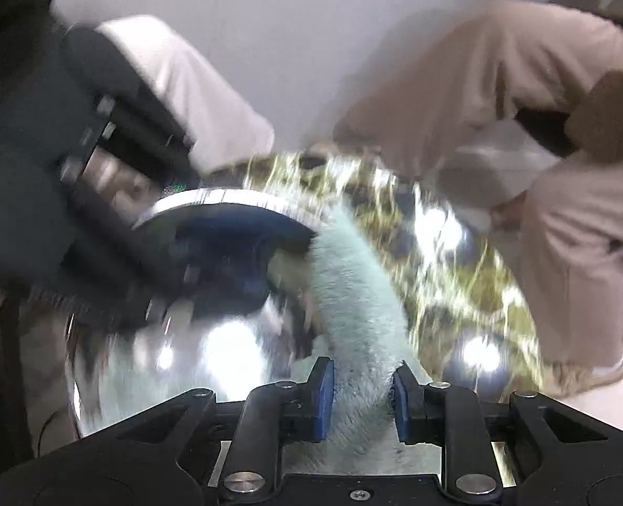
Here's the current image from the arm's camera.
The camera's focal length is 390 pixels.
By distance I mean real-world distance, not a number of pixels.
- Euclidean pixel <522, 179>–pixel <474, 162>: 0.167 m.
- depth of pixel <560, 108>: 0.538 m.
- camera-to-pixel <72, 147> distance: 0.119 m.
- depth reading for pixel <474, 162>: 1.020 m.
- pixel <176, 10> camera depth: 0.531 m.
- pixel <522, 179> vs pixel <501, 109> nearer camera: Pixel <501, 109>.
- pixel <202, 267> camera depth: 0.170 m.
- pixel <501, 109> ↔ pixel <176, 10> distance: 0.558 m.
